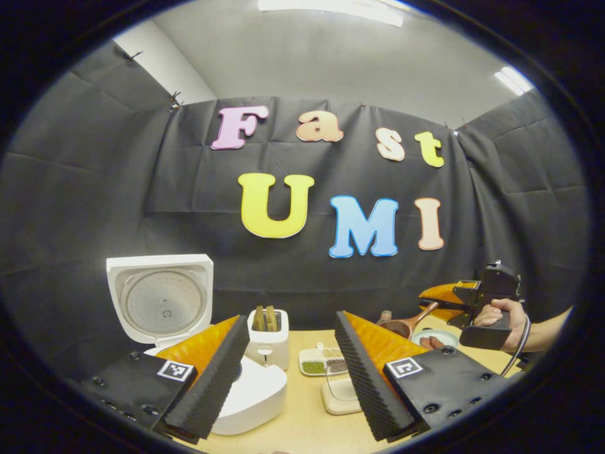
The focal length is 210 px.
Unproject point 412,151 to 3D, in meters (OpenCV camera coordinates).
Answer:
(0.706, -0.539, 1.058)

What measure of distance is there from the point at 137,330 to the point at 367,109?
1631mm

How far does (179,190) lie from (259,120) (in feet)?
2.149

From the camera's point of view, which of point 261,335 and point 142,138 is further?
point 142,138

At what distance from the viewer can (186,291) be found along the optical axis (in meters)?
0.419

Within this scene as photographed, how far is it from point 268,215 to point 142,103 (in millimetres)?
1099

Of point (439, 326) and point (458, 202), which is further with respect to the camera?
point (458, 202)

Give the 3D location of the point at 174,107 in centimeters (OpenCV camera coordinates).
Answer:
(-87.4, -97.3, 96.3)

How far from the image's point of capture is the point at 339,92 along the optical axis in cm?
208.1

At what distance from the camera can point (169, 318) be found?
1.250ft

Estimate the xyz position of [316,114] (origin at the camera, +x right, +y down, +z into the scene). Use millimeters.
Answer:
(100, -777, 1048)

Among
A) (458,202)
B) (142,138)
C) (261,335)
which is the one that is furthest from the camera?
(458,202)

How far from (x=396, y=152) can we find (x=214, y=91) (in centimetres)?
270.4

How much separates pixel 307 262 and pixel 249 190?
1.646 ft

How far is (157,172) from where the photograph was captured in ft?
2.923

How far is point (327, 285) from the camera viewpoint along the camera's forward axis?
0.969 m

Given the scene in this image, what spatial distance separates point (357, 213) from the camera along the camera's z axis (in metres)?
1.006

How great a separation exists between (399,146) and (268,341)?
130.6 cm

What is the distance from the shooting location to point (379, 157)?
1040 millimetres

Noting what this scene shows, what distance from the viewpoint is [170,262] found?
364mm

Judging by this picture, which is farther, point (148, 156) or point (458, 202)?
point (458, 202)

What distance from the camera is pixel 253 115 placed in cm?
102.1

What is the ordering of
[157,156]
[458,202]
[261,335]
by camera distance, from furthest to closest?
[458,202]
[157,156]
[261,335]
